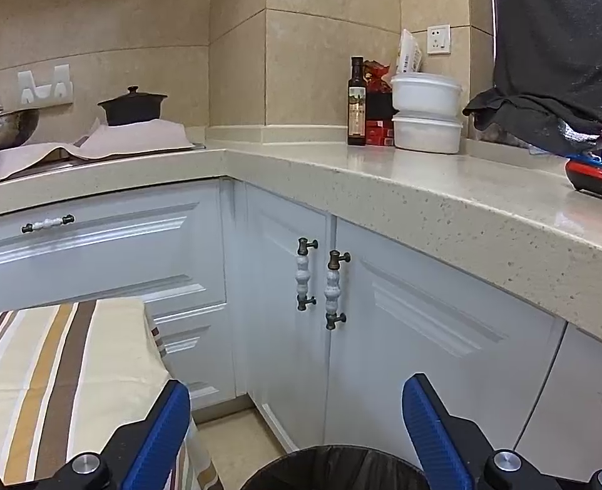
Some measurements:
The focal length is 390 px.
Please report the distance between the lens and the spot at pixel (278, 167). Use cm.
About 59.7 cm.
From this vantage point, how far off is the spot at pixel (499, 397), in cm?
About 31.8 cm.
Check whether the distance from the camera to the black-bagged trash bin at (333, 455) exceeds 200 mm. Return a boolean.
True
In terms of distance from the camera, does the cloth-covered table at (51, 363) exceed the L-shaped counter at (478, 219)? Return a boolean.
True
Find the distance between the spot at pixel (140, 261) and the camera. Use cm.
About 80.0 cm.
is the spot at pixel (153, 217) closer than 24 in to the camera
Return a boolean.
False
